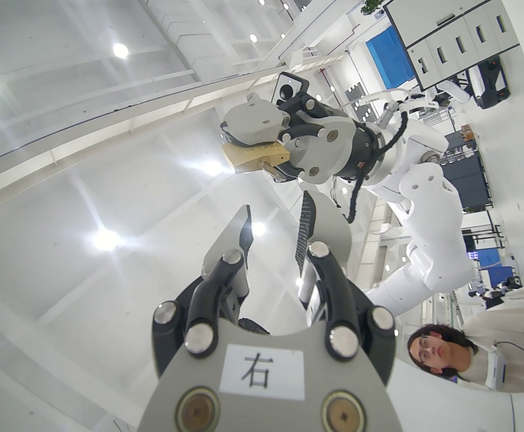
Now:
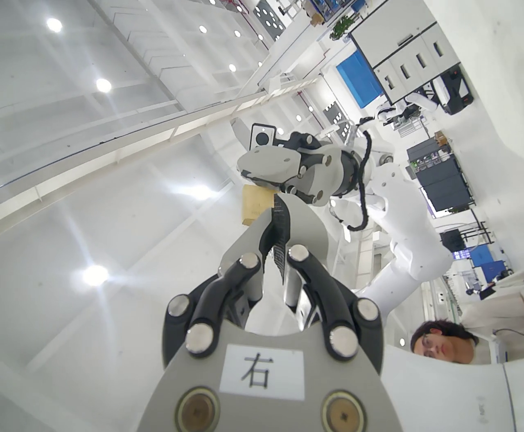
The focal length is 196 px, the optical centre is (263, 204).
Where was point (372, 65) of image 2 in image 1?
[406, 44]
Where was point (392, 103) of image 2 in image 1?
[423, 89]
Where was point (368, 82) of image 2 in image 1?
[399, 63]
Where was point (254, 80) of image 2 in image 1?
[275, 53]
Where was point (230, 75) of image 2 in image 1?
[250, 46]
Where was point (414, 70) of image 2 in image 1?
[452, 54]
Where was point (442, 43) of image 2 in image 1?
[486, 28]
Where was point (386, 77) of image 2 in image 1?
[420, 59]
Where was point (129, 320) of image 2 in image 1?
[136, 285]
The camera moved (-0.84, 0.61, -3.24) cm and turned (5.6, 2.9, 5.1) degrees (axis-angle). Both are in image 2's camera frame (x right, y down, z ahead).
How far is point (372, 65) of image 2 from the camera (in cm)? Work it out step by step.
Same point in image 1: (406, 44)
Lens distortion: too large to triangulate
Depth ~ 139.7 cm
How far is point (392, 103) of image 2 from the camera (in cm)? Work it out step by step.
Same point in image 1: (423, 89)
Lens distortion: too large to triangulate
Depth ~ 143.9 cm
